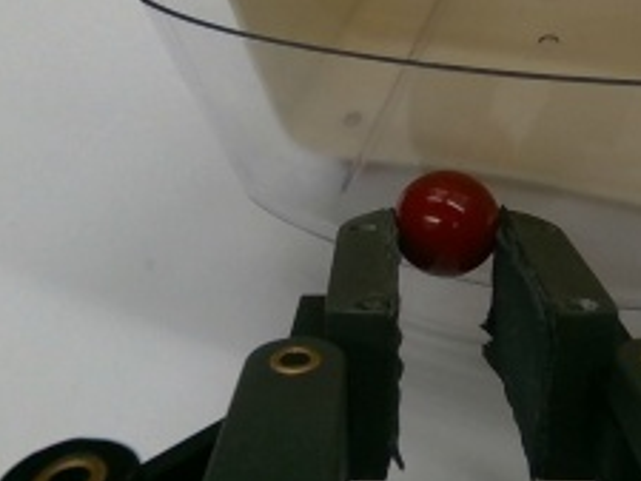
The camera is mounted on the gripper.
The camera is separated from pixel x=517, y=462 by 5 inches.
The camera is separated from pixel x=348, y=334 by 3 inches.
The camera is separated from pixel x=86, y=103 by 9 inches.
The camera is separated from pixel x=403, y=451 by 5 inches.
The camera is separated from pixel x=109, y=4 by 11 inches.
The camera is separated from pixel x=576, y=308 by 3 inches.
